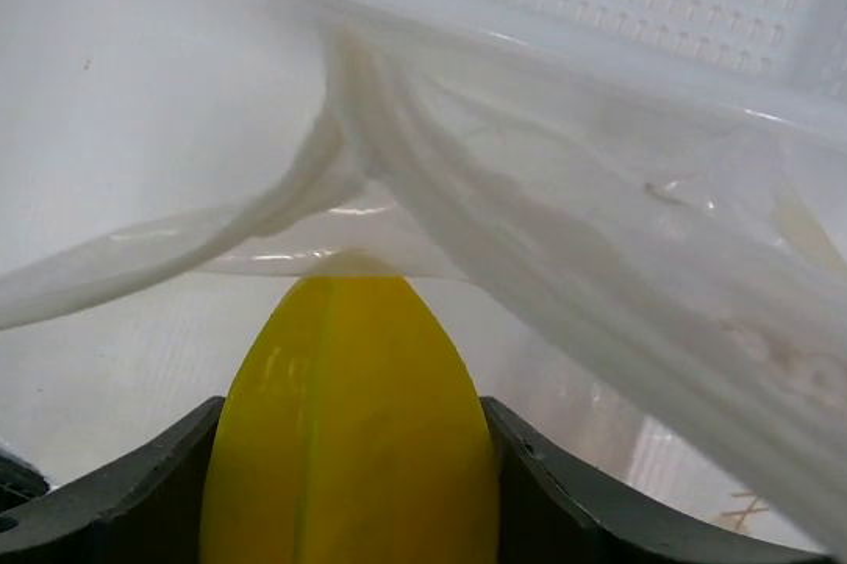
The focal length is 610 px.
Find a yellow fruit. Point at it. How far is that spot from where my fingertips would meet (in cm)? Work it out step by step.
Where the fingertips would meet: at (353, 408), depth ≈ 14.9 cm
Yellow fruit: at (349, 503), depth ≈ 10.5 cm
Ahead = object depth - fingertip depth = 10.5 - 14.9 = -4.4 cm
Right of the fingertips ≈ 0.0 cm
Down from the fingertips ≈ 1.0 cm
Total distance = √(ahead² + right² + down²) = √((-4.4)² + 0.0² + 1.0²) = 4.5 cm
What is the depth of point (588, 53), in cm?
28.7
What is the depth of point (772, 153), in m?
0.275
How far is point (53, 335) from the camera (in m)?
0.327
